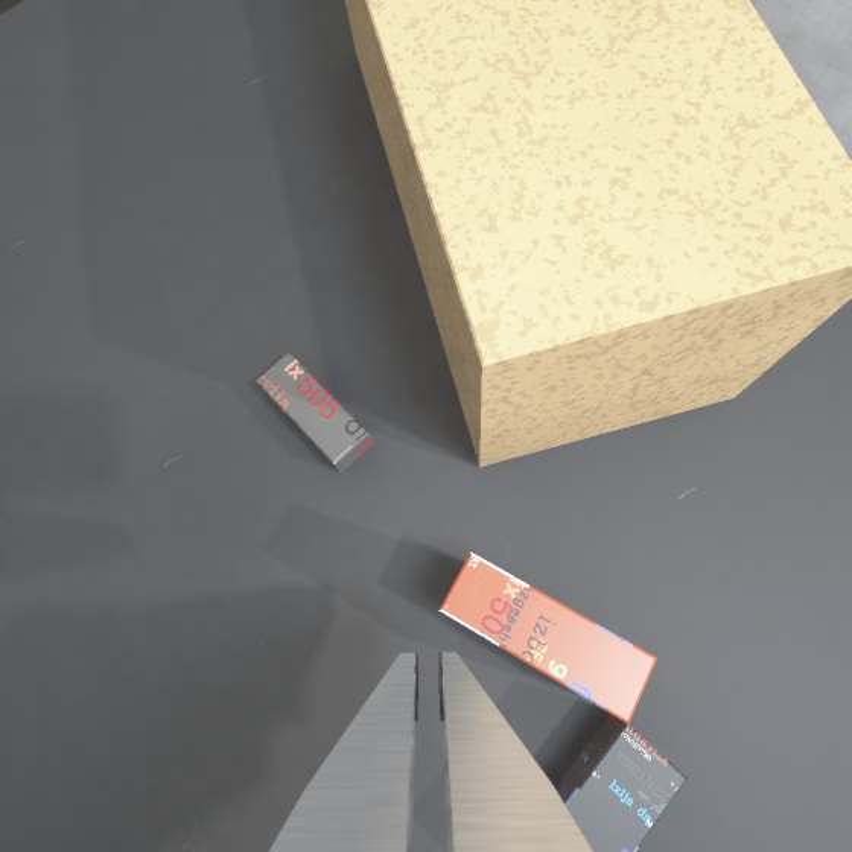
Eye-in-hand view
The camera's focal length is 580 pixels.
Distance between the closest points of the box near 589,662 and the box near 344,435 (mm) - 67 millimeters
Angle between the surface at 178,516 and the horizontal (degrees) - 0°
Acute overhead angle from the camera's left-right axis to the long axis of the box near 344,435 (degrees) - 46°
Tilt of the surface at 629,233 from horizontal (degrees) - 0°
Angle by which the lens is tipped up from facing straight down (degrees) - 19°
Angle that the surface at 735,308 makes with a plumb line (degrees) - 0°
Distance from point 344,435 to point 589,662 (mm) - 127 millimeters
